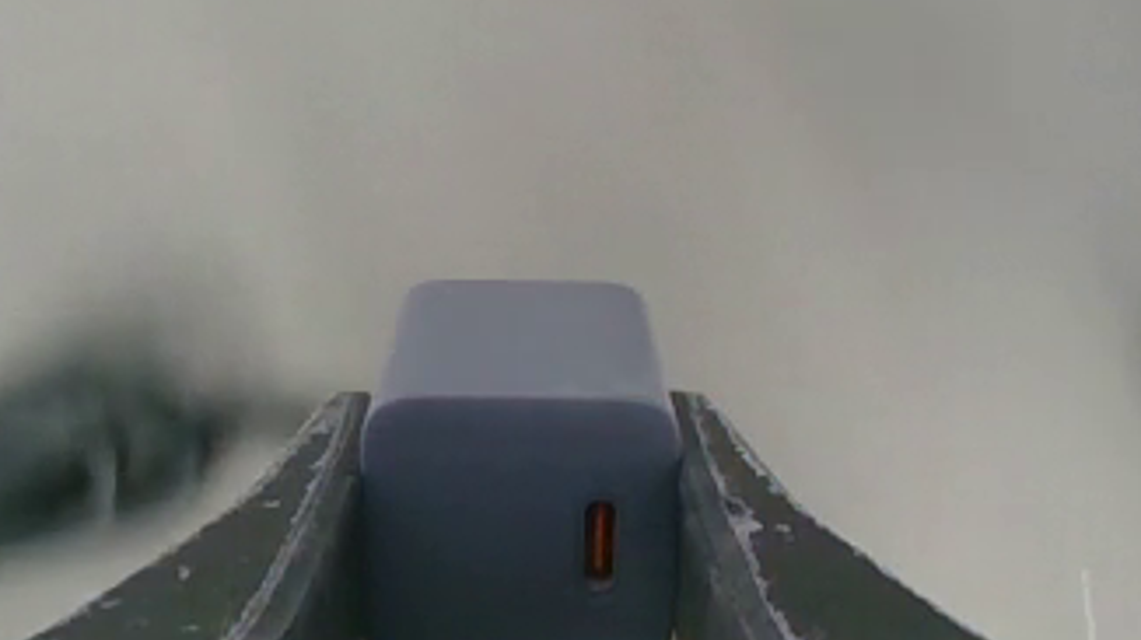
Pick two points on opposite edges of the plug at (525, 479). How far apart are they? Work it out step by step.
Physical size ≈ 2.8 cm
Edges: (362, 479), (677, 479)
Size in the image = 677 - 362 = 315 px
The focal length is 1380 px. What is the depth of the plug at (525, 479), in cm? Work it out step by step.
Depth = focal length · physical size / size in the image = 1380 · 2.8 / 315 = 12.3 cm
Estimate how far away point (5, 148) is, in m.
0.345
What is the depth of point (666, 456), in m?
0.121
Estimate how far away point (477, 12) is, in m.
0.296
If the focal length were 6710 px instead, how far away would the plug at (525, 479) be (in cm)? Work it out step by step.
Depth = focal length · physical size / size in the image = 6710 · 2.8 / 315 = 59.6 cm
